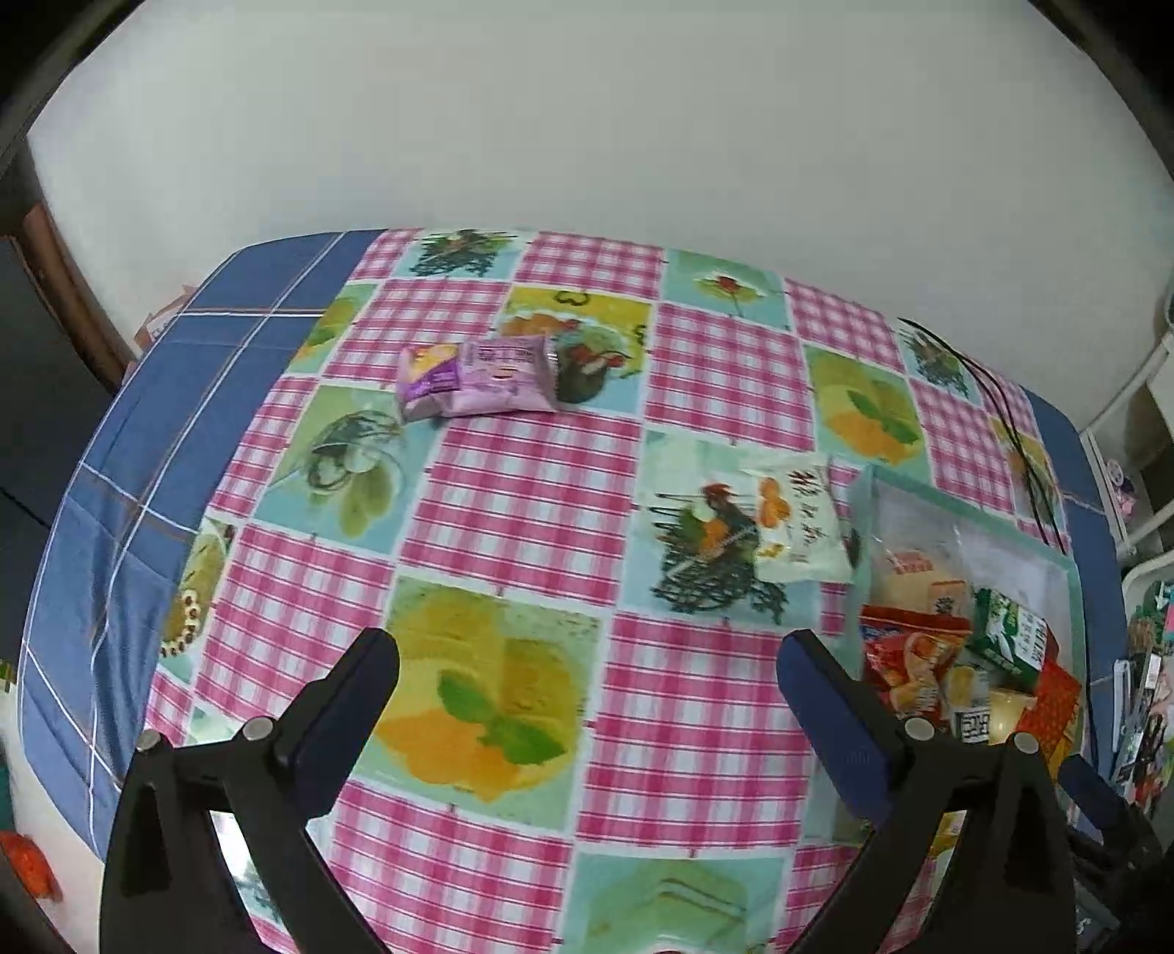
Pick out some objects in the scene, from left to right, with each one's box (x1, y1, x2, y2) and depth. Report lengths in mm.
purple snack package: [395, 335, 558, 423], 256 mm
white snack packet: [743, 452, 853, 584], 240 mm
red snack bag: [860, 605, 971, 723], 168 mm

